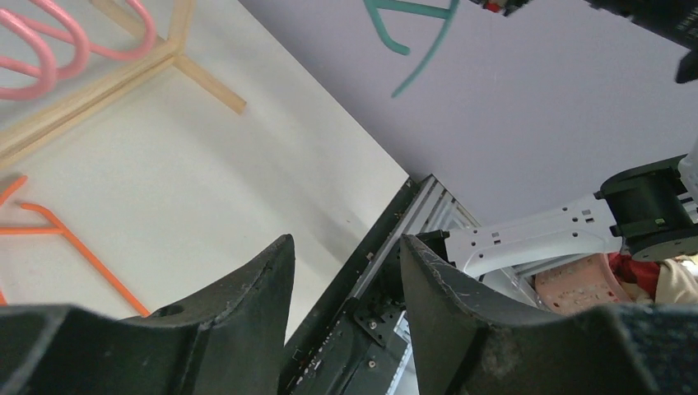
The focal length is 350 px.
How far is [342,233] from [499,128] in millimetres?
367

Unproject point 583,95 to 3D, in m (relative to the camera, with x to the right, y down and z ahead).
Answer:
(0.387, -0.172, 0.584)

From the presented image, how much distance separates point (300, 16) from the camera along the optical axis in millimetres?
747

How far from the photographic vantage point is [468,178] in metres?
0.774

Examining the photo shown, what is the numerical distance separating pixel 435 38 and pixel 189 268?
0.562 meters

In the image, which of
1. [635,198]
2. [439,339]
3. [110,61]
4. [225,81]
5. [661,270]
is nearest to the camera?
[439,339]

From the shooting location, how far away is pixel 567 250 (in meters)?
0.409

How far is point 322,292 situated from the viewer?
0.528m

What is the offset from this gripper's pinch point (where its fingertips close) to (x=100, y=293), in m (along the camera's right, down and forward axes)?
(-0.272, 0.085, 0.232)

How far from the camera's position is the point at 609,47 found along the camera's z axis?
20.98 inches

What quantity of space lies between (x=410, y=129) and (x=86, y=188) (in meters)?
0.587

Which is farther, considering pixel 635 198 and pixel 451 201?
pixel 451 201

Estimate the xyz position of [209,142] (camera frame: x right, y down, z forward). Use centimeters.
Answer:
(-21.7, -8.6, 54.0)

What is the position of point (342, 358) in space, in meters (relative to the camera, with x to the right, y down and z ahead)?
(-0.012, 0.222, 0.491)

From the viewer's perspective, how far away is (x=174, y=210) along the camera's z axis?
1.526 ft

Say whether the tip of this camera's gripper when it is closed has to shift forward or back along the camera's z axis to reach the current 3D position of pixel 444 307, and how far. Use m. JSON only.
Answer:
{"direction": "back", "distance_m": 0.072}

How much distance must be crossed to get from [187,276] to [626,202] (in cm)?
51.3

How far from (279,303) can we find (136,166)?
0.445 m

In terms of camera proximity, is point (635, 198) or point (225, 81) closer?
point (635, 198)

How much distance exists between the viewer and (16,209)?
0.376 metres

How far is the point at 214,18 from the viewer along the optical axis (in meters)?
0.670

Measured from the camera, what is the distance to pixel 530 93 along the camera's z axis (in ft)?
2.038

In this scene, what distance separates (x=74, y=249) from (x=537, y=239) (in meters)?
0.529

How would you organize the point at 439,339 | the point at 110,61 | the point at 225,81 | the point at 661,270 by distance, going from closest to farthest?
the point at 439,339 → the point at 110,61 → the point at 225,81 → the point at 661,270

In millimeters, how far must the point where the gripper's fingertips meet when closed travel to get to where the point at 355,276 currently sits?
442

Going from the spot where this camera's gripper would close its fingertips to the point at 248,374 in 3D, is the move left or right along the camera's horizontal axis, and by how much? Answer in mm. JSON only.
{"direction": "left", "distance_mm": 21}

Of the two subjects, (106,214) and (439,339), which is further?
(106,214)
